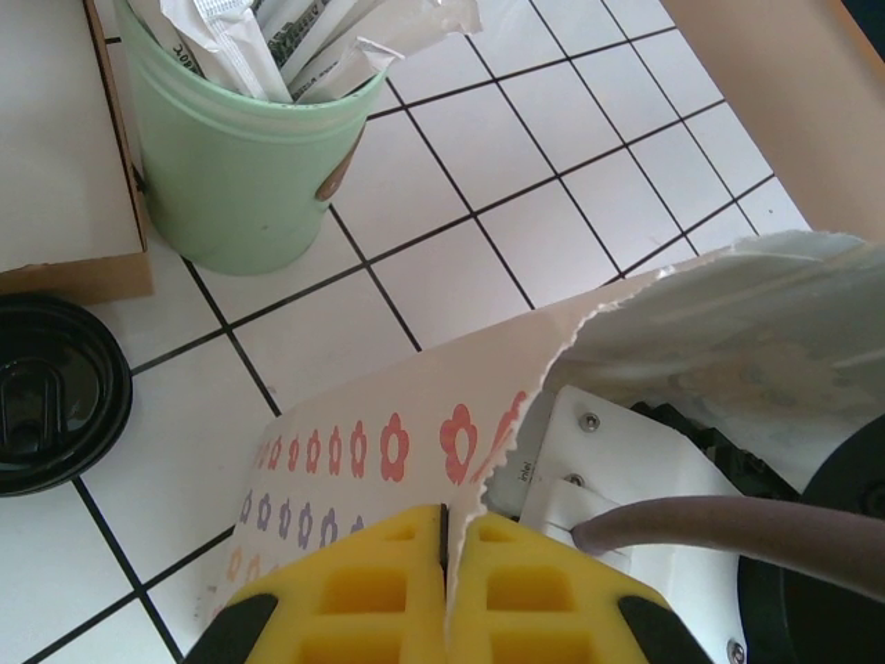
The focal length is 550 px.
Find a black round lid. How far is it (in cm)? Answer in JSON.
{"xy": [65, 379], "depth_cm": 26.2}
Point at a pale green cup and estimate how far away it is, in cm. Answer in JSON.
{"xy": [238, 166], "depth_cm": 23.0}
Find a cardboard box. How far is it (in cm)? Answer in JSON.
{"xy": [69, 183], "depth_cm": 28.1}
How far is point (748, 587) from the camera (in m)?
0.145
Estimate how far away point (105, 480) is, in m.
0.273
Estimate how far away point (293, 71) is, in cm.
23.6
